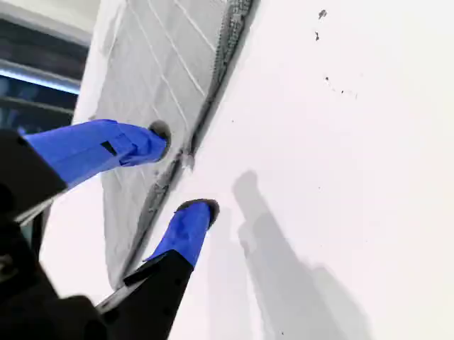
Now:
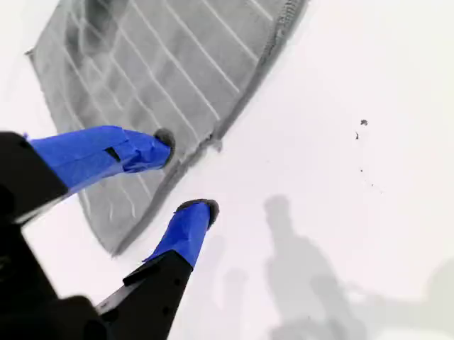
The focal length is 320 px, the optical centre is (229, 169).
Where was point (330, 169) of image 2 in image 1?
[293, 96]
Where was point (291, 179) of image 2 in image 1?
[255, 132]
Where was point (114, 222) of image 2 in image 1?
[121, 252]
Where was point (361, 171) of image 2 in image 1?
[326, 79]
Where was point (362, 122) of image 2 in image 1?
[321, 15]
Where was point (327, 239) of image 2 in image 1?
[299, 197]
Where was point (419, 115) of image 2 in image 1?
out of view
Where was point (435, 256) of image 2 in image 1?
out of view
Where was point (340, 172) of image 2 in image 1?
[304, 94]
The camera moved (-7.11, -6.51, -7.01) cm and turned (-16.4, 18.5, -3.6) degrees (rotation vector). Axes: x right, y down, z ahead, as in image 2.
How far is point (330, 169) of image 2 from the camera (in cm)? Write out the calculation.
Match in image 1: (293, 96)
Lens distortion: small
Corrected for the turn = (293, 96) rotated by (16.4, -18.5, 3.6) degrees = (197, -7)
Parallax in y = -7 − 169 = -176 px
Pixels from centre = -7 − 169 = -176 px
Depth = (focal length × move down − pixels from centre × move ahead) ÷ parallax = (320 × (-6.51) − (-176) × (-7.01)) ÷ (-176) = (-2083.2 − 1233.76) ÷ (-176) = -3316.96 ÷ (-176) = 18.8 cm
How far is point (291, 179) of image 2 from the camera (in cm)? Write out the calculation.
Match in image 1: (255, 132)
Lens distortion: small
Corrected for the turn = (255, 132) rotated by (16.4, -18.5, 3.6) degrees = (153, 29)
Parallax in y = 29 − 179 = -150 px
Pixels from centre = 29 − 169 = -140 px
Depth = (focal length × move down − pixels from centre × move ahead) ÷ parallax = (320 × (-6.51) − (-140) × (-7.01)) ÷ (-150) = (-2083.2 − 981.4) ÷ (-150) = -3064.6 ÷ (-150) = 20.4 cm
